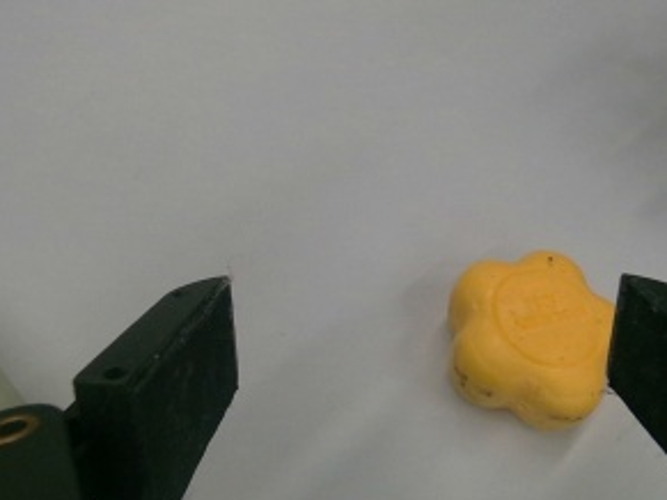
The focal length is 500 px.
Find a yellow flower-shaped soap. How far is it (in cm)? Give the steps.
Position in the image: (530, 322)
Opposite edges: (531, 255), (531, 425)
Span in the image = 425 - 255 = 170 px
True span ≈ 6.0 cm
Depth = focal length * true span / span in the image = 500 * 6.0 / 170 = 17.6 cm
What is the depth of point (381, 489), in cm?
16.9
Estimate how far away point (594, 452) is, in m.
0.180
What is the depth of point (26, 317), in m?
0.196
